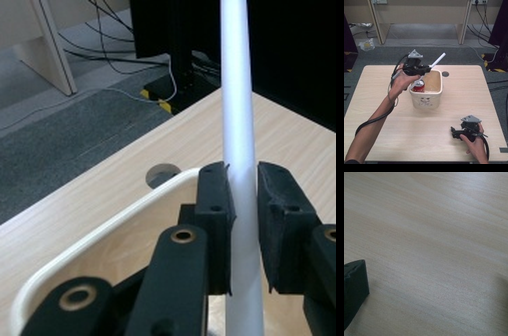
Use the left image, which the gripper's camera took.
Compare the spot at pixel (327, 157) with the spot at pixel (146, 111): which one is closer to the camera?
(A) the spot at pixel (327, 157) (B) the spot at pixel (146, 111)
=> A
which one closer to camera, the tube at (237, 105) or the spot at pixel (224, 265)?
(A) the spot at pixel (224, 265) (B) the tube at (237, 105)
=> A
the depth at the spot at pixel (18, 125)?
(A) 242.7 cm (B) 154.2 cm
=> B
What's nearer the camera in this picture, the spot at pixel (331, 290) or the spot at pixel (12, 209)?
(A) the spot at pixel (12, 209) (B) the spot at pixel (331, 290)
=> B
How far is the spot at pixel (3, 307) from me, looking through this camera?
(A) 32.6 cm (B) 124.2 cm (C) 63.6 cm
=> A
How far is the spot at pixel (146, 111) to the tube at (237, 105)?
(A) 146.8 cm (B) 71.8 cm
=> A
